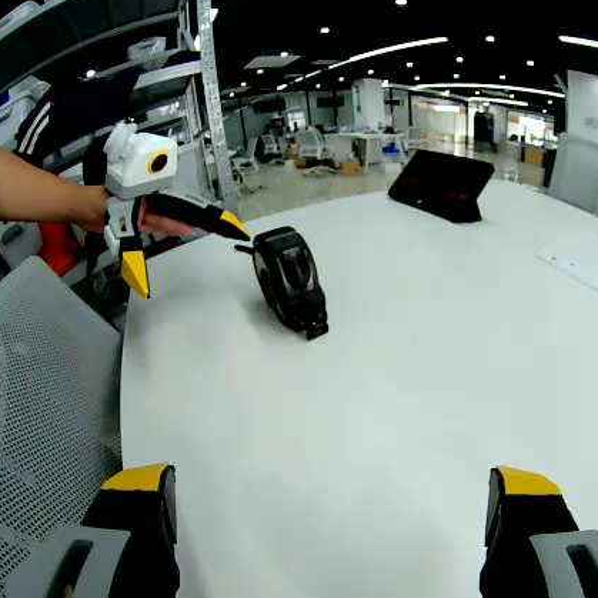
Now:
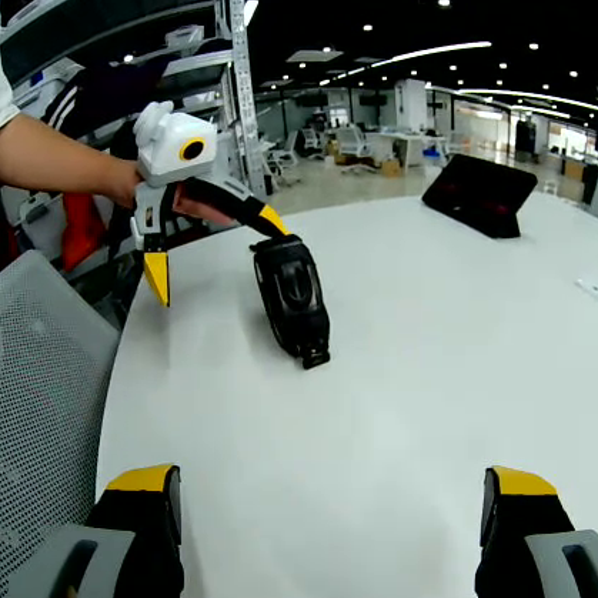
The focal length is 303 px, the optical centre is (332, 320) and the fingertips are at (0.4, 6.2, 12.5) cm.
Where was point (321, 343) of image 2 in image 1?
[320, 317]
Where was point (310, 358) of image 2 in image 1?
[313, 330]
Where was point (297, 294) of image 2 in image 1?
[299, 274]
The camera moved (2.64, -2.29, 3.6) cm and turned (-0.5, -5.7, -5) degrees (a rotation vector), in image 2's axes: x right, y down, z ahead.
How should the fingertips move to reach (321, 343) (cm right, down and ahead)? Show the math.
Same point in image 1: (320, 317)
Lens distortion: small
Corrected for the turn = (320, 317) rotated by (0.5, 5.7, 5) degrees = (351, 315)
Shift in x = 351 - 321 = 30 px
Pixels from centre = 351 - 332 = 19 px
Depth = (focal length * move right - pixels from centre * move ahead) / shift = (303 * 2.64 - 19 * 3.6) / 30 = (799.92 - 68.4) / 30 = 731.52 / 30 = 24.4 cm
Right of the camera = (x - centre x) * depth / focal length = (321 - 332) * 24.4 / 303 = -0.9 cm
Down from the camera = (y - centre y) * depth / focal length = (343 - 320) * 24.4 / 303 = 1.9 cm
Offset = (right, down, depth) - fingertips = (-0.9, 1.9, 24.4) - (0.4, 6.2, 12.5) = (-1.3, -4.3, 11.9) cm
Between the fingers? no
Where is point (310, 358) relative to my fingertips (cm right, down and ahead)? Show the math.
Same point in image 1: (313, 330)
Lens distortion: small
Corrected for the turn = (313, 330) rotated by (0.5, 5.7, 5) degrees = (342, 327)
Shift in x = 342 - 310 = 32 px
Pixels from centre = 342 - 332 = 10 px
Depth = (focal length * move right - pixels from centre * move ahead) / shift = (303 * 2.64 - 10 * 3.6) / 32 = (799.92 - 36) / 32 = 763.92 / 32 = 23.9 cm
Right of the camera = (x - centre x) * depth / focal length = (310 - 332) * 23.9 / 303 = -1.7 cm
Down from the camera = (y - centre y) * depth / focal length = (358 - 320) * 23.9 / 303 = 3.0 cm
Offset = (right, down, depth) - fingertips = (-1.7, 3.0, 23.9) - (0.4, 6.2, 12.5) = (-2.1, -3.2, 11.4) cm
Between the fingers? no
